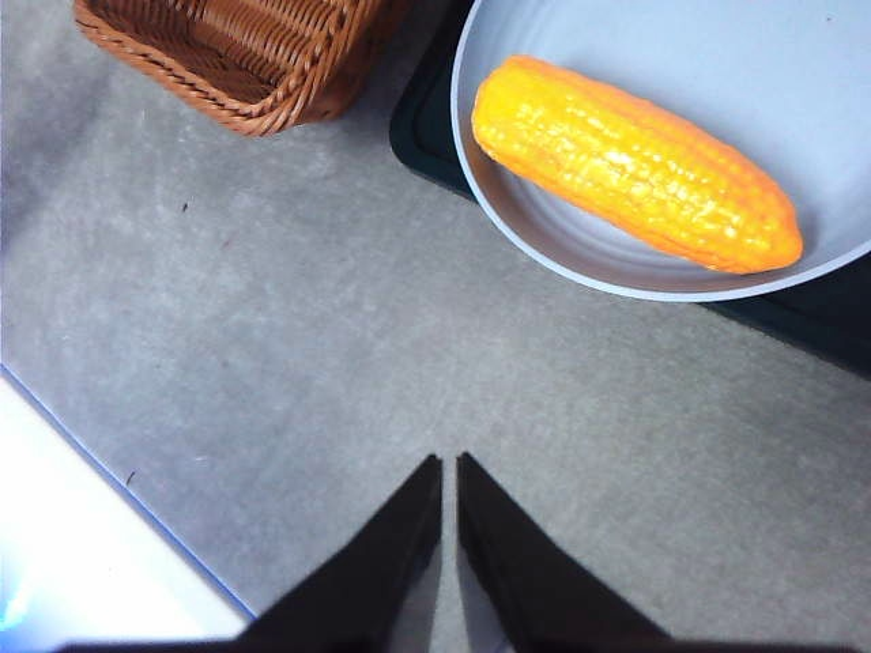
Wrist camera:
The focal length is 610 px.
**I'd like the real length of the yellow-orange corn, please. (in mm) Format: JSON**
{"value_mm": 131}

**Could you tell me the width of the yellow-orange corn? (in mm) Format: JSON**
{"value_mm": 44}

